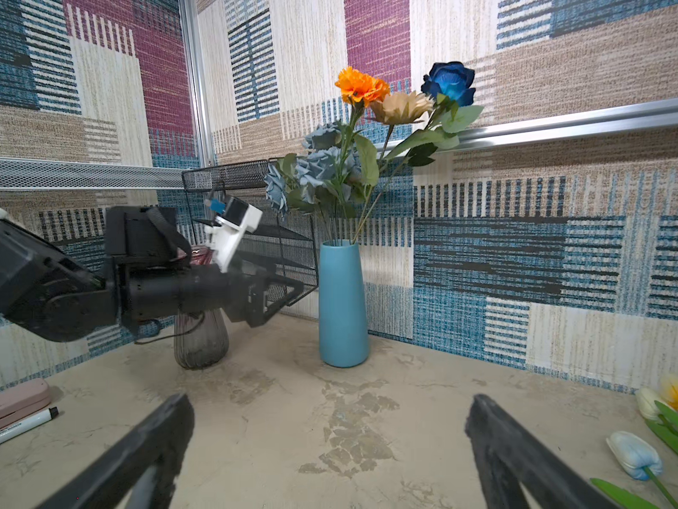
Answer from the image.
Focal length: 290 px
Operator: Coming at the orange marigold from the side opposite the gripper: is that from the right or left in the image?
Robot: right
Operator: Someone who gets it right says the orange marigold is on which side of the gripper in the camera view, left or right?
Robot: right
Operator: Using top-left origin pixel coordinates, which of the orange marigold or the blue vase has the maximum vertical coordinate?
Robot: the blue vase
